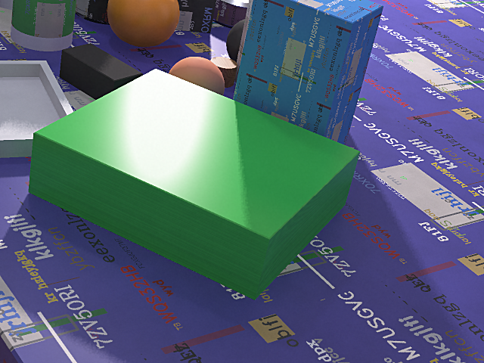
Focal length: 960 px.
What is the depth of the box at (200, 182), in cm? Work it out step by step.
Real size ≈ 23.1 cm
Edge pixels: (54, 122), (320, 231)
Apparent size = √((320 − 54)² + (231 − 122)²) = 287 px
Depth = focal length × real size ÷ apparent size = 960 × 23.1 ÷ 287 = 77.3 cm
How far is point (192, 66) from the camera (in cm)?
90.2
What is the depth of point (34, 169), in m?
0.751
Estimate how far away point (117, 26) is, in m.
1.022
